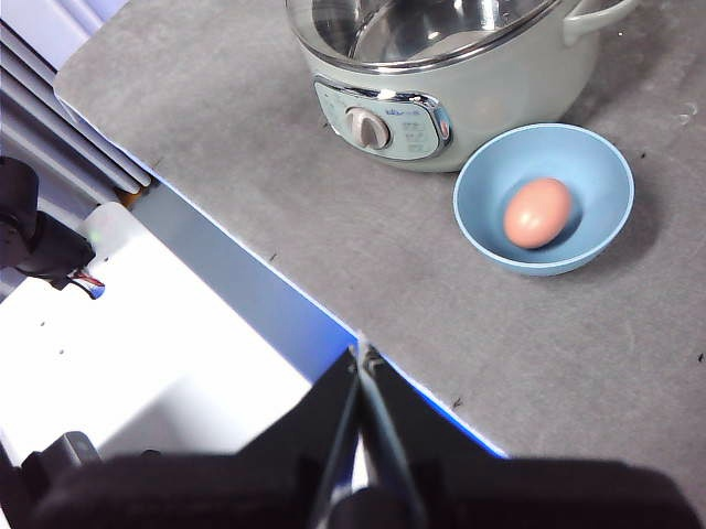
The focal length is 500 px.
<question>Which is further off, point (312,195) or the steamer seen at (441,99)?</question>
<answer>point (312,195)</answer>
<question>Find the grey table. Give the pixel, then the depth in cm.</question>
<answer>(331,220), 46.6 centimeters</answer>
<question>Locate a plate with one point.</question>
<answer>(601,201)</answer>
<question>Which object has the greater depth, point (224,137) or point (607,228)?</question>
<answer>point (224,137)</answer>
